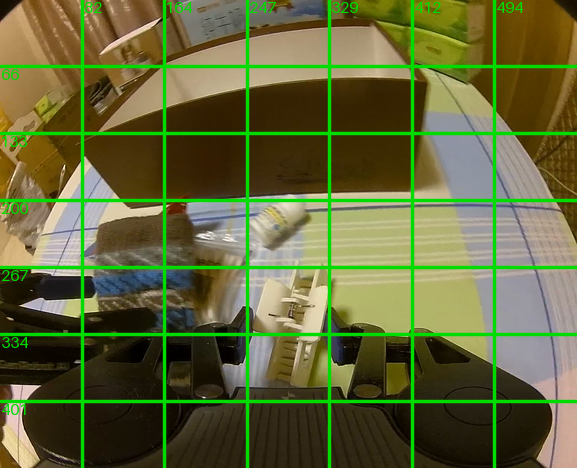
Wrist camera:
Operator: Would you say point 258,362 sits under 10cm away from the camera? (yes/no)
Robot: no
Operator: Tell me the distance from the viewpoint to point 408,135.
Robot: 18.6cm
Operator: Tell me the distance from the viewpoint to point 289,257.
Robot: 23.3cm
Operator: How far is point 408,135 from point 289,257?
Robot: 14.4cm
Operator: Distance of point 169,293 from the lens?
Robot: 17.6cm
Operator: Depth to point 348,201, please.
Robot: 25.1cm
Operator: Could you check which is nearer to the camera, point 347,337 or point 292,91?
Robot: point 347,337
